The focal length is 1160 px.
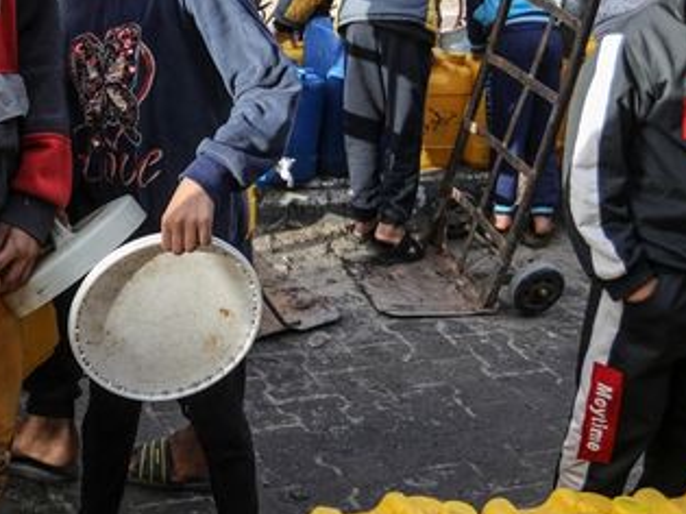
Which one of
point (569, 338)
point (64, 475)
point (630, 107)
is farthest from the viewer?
point (569, 338)

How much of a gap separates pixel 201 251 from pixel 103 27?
25.2 inches

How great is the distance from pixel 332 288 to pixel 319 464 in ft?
5.16

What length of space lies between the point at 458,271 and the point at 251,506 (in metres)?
2.72

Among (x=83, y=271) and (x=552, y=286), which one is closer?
(x=83, y=271)

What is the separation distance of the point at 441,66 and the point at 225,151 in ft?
12.7

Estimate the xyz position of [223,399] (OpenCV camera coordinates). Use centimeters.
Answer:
(-30, 35, 285)

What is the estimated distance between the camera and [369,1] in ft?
17.7

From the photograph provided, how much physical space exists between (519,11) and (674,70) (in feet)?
9.97

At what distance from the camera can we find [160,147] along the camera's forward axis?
2.71m

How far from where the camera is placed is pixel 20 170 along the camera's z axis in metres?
2.47

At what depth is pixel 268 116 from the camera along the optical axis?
249cm

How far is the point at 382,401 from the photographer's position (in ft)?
14.3

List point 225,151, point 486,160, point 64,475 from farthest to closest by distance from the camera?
point 486,160 > point 64,475 > point 225,151

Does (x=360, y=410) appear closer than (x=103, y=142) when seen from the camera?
No

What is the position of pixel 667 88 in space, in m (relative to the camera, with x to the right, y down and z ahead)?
(0.79, -0.42, 2.96)

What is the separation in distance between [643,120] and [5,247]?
1.62 metres

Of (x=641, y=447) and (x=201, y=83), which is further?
(x=641, y=447)

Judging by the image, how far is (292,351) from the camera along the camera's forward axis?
4.67 metres

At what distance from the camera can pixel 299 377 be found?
445 cm

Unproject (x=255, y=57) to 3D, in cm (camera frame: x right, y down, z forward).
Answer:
(-20, -44, 257)

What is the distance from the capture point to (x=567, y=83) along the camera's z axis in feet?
15.9

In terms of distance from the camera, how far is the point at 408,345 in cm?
488
